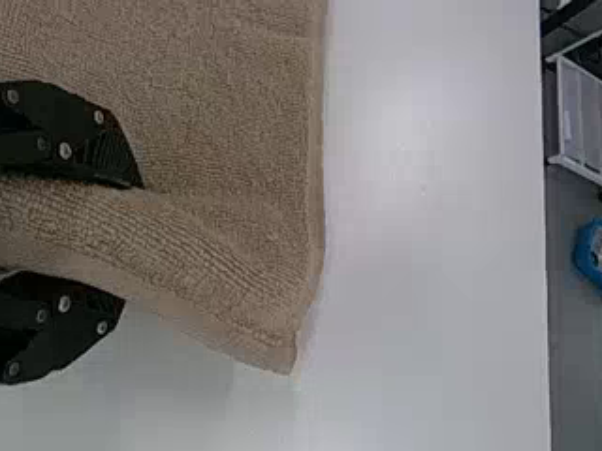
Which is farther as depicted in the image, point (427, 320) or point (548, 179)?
point (548, 179)

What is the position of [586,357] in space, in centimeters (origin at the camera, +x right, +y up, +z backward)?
(105.1, -49.2, -156.7)

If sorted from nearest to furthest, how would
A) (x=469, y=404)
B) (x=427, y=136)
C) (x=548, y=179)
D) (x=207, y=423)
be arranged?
(x=207, y=423) < (x=469, y=404) < (x=427, y=136) < (x=548, y=179)

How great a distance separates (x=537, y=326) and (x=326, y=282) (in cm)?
17.0

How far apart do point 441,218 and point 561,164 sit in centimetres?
173.4

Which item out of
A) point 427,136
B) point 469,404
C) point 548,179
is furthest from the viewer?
point 548,179

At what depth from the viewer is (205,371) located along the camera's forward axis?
19.7cm

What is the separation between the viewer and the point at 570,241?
1.710 metres

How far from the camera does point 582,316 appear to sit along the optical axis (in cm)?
162.1

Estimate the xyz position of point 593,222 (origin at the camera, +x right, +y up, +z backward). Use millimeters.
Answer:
(1176, 11, -1707)

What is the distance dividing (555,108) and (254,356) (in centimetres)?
211.5

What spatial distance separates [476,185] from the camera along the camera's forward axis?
1.029ft

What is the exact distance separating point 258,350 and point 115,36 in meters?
0.184

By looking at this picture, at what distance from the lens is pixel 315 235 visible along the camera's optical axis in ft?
0.784

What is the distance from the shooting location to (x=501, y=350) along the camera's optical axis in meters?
0.281

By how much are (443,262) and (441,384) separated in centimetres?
7.8

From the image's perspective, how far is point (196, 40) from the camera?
9.33 inches

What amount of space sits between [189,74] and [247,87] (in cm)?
3.5

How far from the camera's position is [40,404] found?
0.538 ft

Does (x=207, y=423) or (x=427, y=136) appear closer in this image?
(x=207, y=423)

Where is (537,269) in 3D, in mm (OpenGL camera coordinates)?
(177, -33, -317)

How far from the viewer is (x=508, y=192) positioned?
326 millimetres

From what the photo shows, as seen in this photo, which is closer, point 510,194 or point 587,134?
point 510,194
